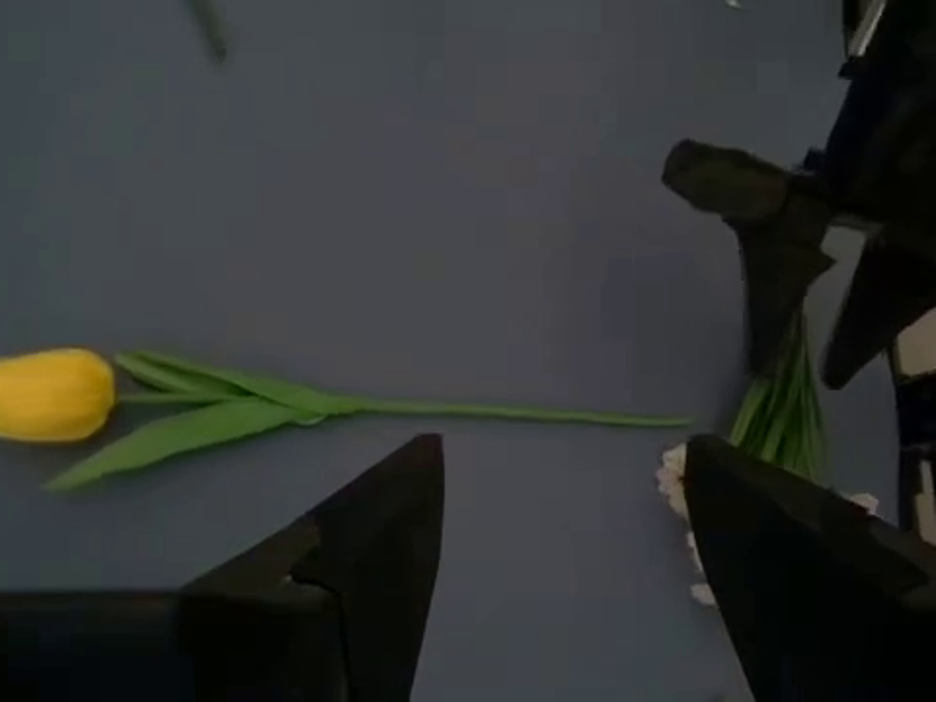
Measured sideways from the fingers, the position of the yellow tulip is 7.0 inches left.
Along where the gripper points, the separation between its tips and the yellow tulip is 4.1 inches.
